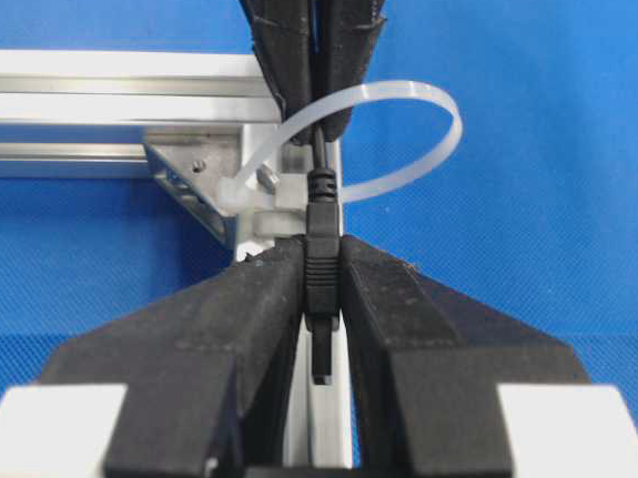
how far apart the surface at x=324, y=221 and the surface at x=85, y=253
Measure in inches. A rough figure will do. 4 inches
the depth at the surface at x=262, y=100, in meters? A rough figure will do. 0.21 meters
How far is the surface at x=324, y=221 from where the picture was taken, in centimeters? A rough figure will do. 16 centimeters
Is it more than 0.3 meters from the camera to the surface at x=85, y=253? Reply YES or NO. NO
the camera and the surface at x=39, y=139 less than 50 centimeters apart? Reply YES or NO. YES
